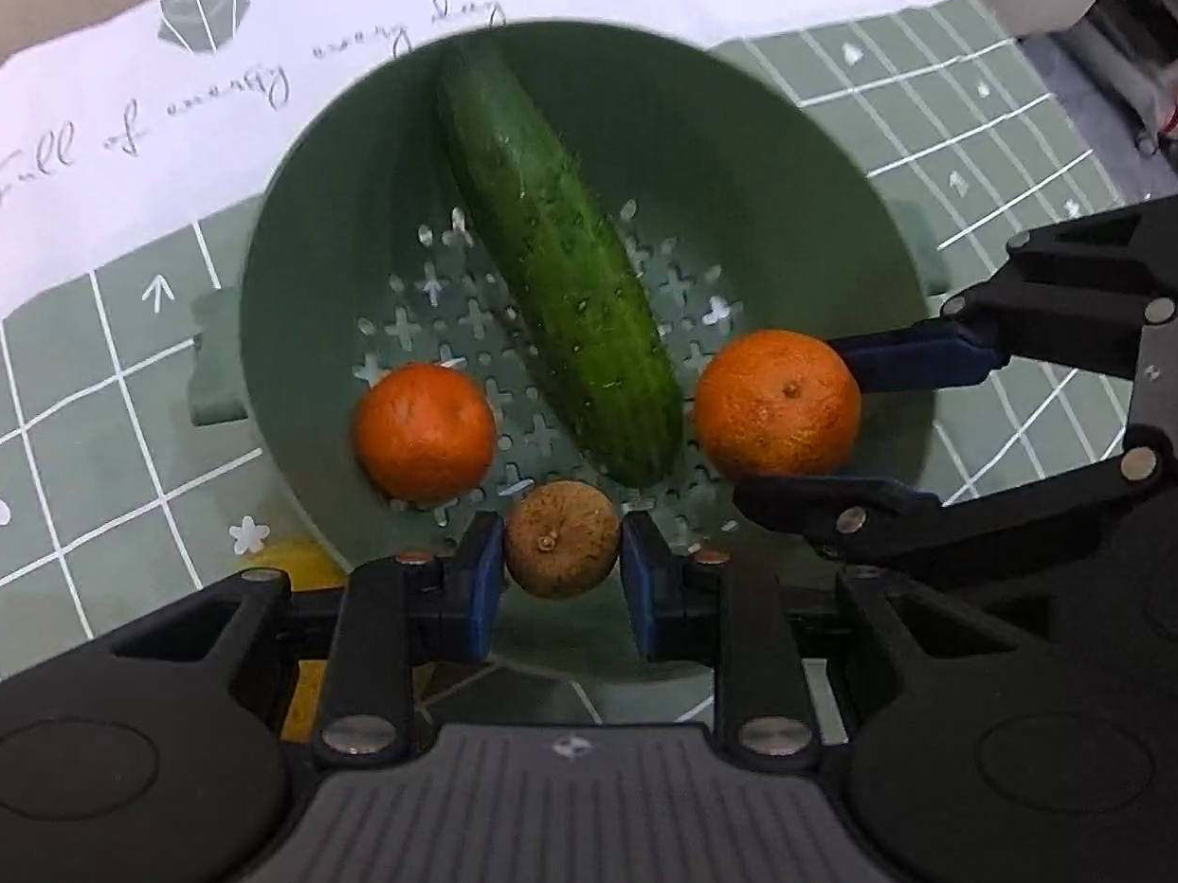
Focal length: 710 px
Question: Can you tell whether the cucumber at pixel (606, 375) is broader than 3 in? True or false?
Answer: False.

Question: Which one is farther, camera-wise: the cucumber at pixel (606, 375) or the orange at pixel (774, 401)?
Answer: The cucumber.

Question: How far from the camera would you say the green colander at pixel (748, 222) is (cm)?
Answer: 26.0 cm.

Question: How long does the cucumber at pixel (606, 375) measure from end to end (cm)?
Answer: 15.3 cm.

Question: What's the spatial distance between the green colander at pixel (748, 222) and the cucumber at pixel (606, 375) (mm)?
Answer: 94 mm.

